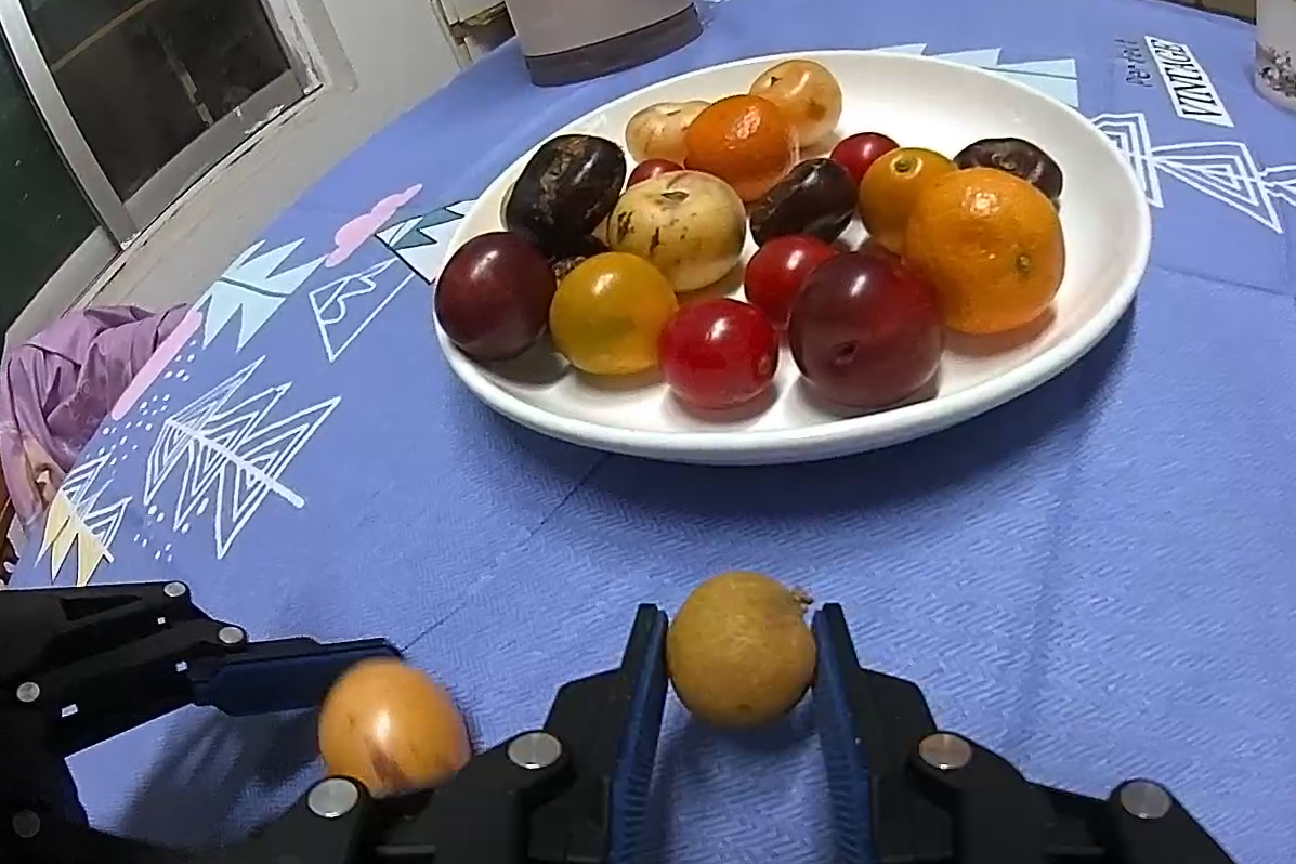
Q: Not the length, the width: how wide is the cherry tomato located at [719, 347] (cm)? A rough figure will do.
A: 3
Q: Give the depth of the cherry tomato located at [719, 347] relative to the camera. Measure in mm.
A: 171
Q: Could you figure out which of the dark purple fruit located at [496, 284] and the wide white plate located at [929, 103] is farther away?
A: wide white plate
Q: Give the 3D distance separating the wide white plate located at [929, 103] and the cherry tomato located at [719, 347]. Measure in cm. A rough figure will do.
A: 19
